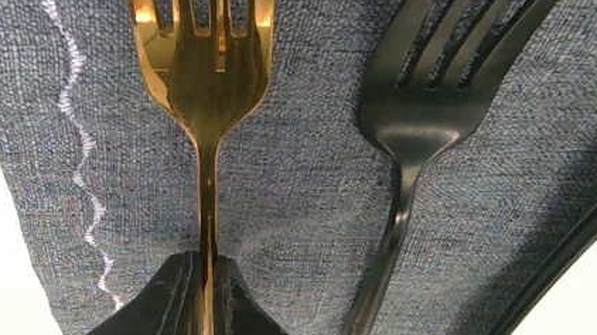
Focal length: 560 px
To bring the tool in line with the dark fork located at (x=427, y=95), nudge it right.
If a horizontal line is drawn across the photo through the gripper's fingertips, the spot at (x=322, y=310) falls below it.
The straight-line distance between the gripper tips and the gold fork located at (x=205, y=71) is 62 mm.
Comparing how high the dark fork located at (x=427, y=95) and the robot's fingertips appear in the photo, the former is higher.
